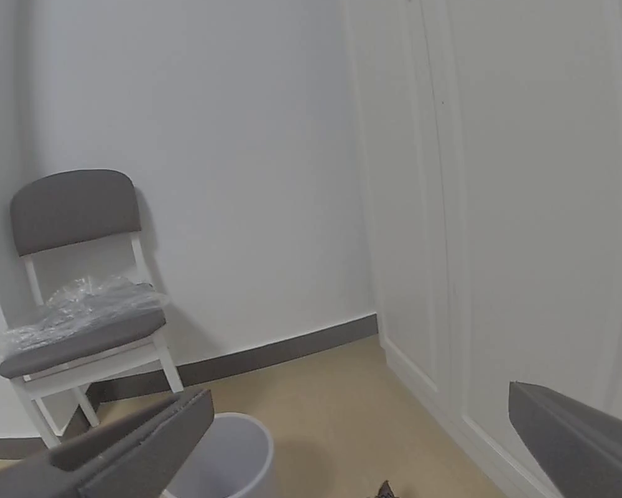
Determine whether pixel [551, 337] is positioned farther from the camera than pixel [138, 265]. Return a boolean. False
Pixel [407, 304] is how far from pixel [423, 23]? Approx. 24.9 inches.
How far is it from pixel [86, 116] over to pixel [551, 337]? Approx. 50.2 inches.
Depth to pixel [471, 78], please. Approx. 15.7 inches.
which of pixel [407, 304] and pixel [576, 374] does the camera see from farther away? Pixel [407, 304].
